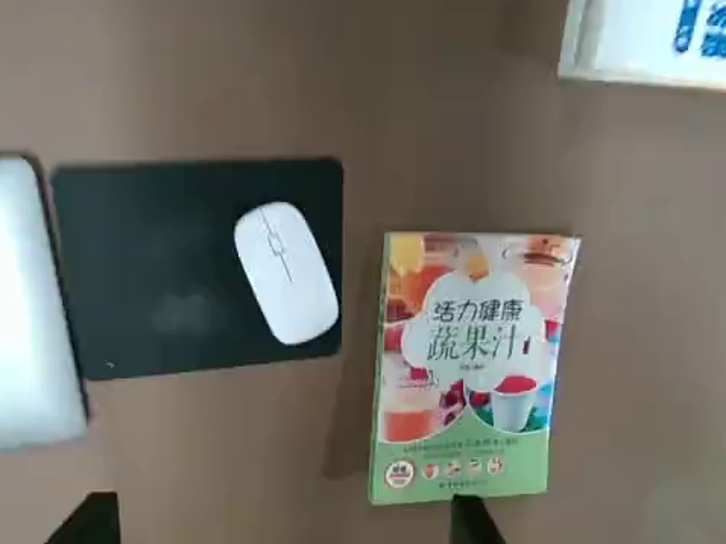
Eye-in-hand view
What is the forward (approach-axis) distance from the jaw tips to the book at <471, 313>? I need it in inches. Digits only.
14.0
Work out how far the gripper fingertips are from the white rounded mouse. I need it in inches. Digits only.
11.6
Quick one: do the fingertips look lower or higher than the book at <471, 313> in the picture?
lower
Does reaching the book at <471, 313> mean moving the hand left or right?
right
